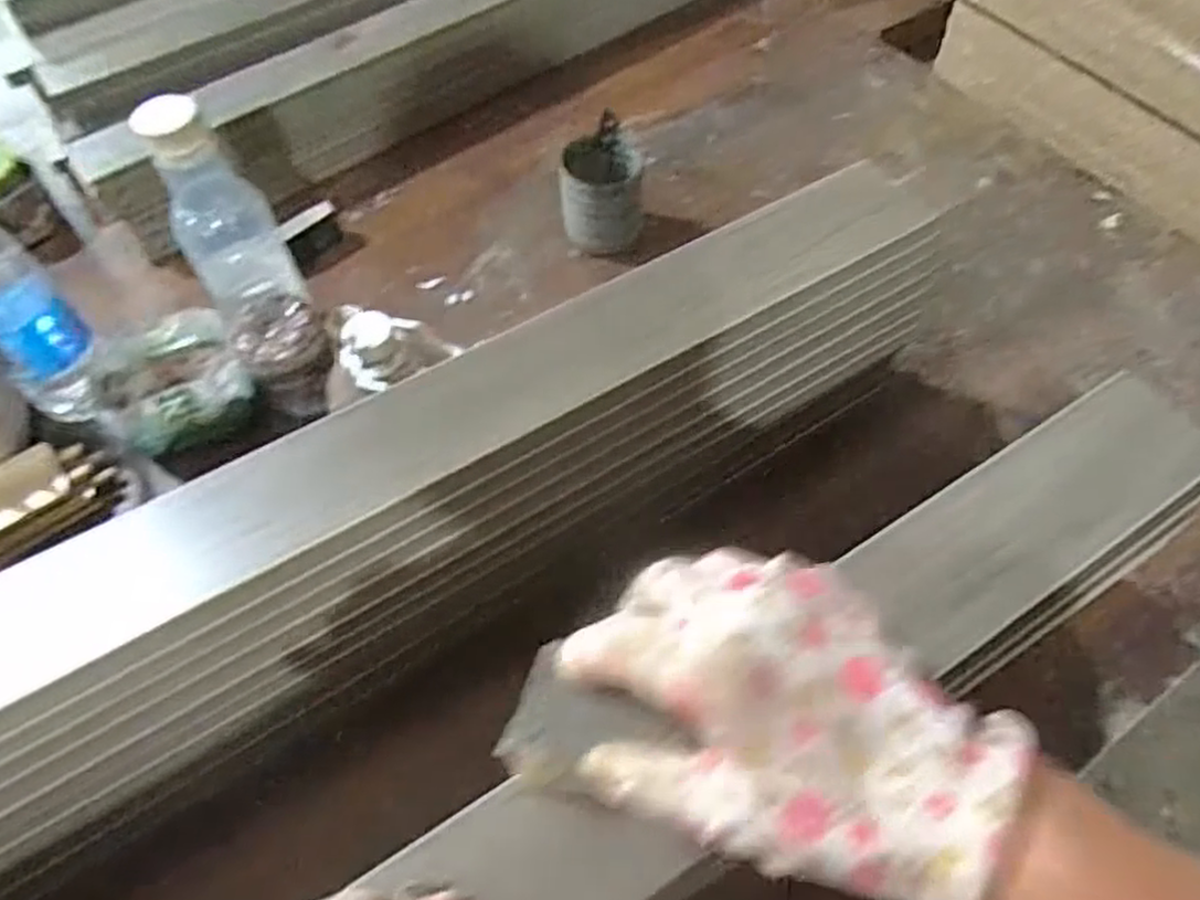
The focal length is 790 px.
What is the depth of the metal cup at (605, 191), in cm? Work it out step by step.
Endpoints: (605, 109), (604, 256)
Real span ≈ 13.1 cm
Span in pixels = √((605 − 604)² + (256 − 109)²) = 147 px
Distance from the camera = focal length × real span / span in pixels = 790 × 13.1 / 147 = 70.4 cm
